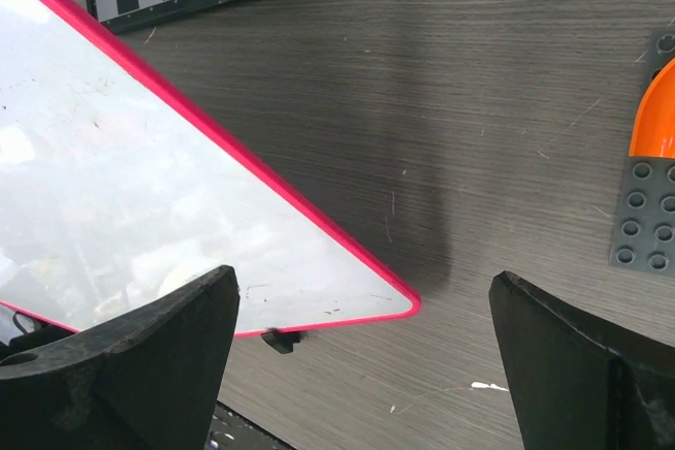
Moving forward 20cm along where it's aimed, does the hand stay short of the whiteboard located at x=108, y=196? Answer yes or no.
no
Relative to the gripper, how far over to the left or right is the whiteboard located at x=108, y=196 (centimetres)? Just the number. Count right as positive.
-13.6
